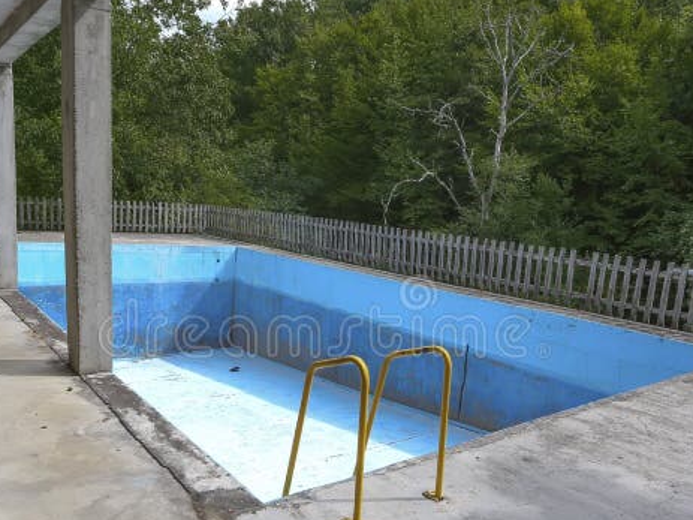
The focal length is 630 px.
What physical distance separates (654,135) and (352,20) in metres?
19.5

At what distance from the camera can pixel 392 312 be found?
39.2 ft

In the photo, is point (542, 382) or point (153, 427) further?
point (542, 382)

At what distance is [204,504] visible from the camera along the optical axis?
10.9ft

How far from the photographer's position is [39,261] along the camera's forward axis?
13970 millimetres

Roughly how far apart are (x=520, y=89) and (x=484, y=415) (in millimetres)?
12095

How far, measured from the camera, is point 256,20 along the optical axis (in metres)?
41.3

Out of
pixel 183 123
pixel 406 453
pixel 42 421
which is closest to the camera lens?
pixel 42 421

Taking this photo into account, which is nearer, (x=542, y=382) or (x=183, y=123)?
(x=542, y=382)

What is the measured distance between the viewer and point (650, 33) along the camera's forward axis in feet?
69.2

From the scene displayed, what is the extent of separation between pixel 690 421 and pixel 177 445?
13.5 feet

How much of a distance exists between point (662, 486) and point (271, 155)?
28.3 m

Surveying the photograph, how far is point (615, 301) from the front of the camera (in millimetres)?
9764

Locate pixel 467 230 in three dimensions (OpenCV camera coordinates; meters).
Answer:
(3.53, -0.83, 18.78)

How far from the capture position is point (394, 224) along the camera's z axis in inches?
965

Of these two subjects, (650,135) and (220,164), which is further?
(220,164)

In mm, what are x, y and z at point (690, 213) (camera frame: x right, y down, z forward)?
(8046, -1037, 15228)

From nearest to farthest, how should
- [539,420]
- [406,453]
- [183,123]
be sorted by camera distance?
[539,420], [406,453], [183,123]

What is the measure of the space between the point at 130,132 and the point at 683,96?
654 inches

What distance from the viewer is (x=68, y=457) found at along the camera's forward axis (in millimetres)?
3840

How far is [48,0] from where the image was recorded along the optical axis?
21.1 ft

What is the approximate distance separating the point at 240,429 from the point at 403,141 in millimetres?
16142

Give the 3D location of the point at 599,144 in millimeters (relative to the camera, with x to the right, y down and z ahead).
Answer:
(7197, -3227, 18642)
